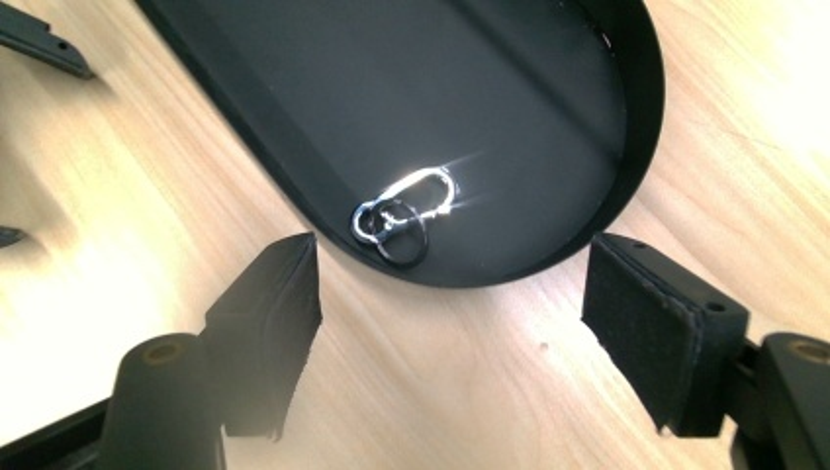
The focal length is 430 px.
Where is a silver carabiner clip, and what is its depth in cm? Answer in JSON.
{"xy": [372, 208], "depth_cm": 18.6}
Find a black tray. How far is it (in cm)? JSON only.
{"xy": [367, 91], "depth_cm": 19.2}
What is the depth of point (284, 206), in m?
0.188
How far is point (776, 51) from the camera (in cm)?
19.0
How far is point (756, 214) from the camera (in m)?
0.183
